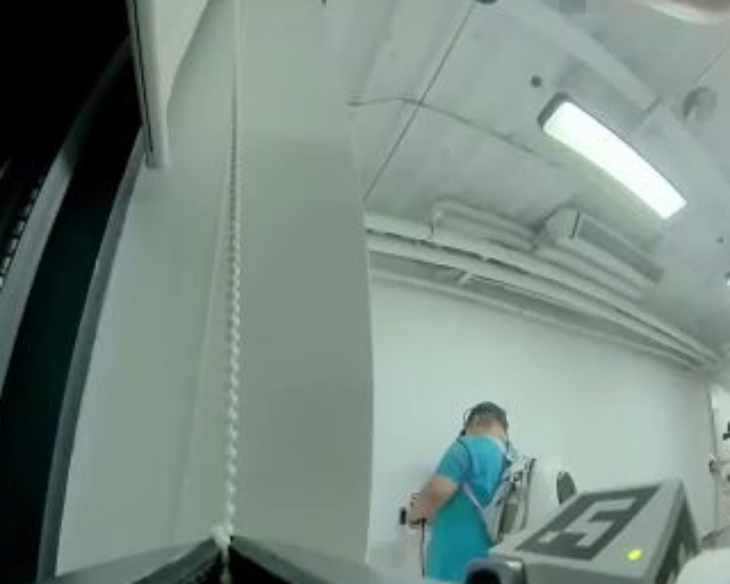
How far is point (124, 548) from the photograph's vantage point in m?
0.14

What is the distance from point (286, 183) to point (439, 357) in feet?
7.34

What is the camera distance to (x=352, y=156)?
0.41 metres

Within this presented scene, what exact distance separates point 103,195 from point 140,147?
84mm

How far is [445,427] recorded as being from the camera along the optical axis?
225.0 cm

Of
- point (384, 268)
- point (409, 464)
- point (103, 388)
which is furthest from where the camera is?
point (384, 268)

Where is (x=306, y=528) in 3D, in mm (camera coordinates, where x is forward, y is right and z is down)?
(205, -30, 164)

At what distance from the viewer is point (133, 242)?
253 mm

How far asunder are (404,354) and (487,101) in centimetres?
149.6

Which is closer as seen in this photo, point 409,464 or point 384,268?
point 409,464

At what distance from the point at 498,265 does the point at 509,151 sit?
2.482 ft

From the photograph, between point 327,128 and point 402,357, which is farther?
point 402,357

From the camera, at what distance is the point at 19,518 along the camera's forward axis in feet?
0.33

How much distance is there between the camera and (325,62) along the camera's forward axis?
506 millimetres

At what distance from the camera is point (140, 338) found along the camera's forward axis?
21.9 cm

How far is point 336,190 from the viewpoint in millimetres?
368

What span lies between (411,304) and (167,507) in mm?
2387

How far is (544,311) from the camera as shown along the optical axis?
117.60 inches

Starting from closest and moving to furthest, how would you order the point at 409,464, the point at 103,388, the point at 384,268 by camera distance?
1. the point at 103,388
2. the point at 409,464
3. the point at 384,268

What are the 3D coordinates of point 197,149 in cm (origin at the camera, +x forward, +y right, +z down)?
(33.2, -16.1, -15.8)

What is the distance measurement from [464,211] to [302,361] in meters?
2.27

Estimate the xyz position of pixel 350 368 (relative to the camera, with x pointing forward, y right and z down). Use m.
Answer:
(0.277, -0.010, 0.060)

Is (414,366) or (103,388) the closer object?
(103,388)
